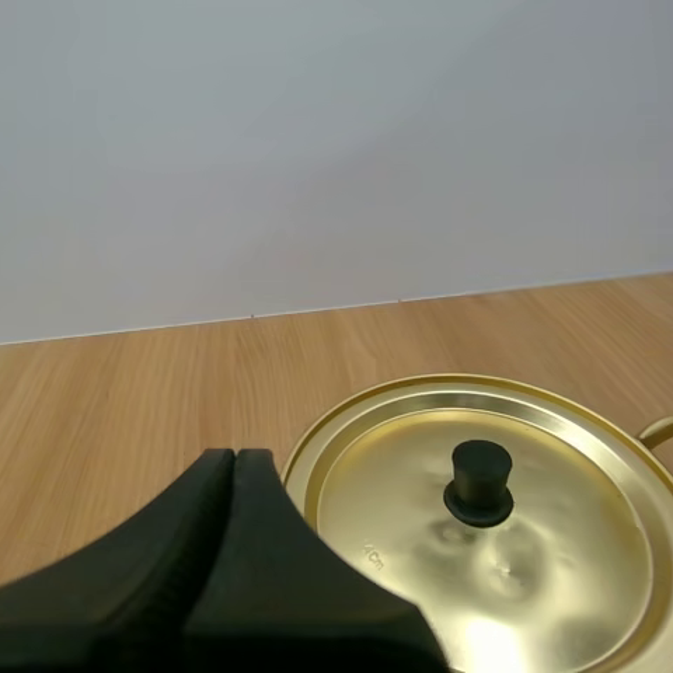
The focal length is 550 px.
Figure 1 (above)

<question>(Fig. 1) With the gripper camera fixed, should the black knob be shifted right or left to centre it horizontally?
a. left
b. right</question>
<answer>a.</answer>
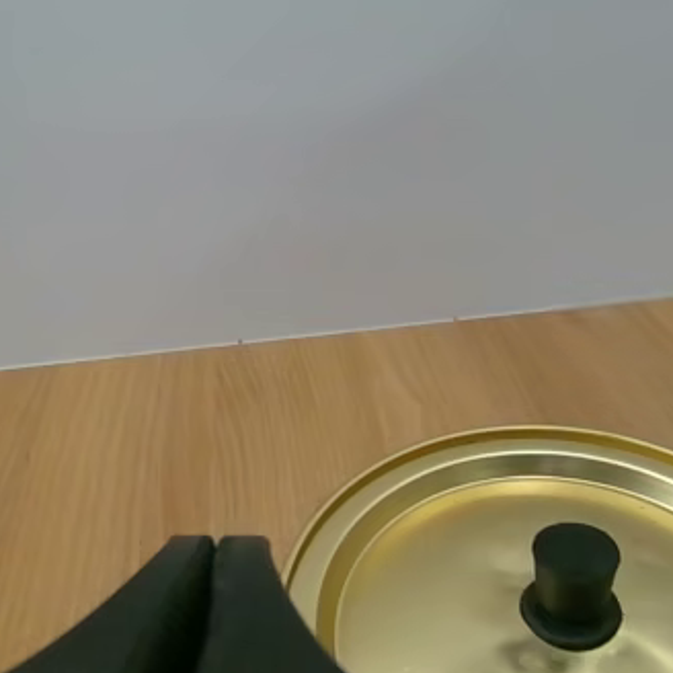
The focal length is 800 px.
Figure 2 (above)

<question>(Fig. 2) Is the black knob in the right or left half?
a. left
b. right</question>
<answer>b.</answer>
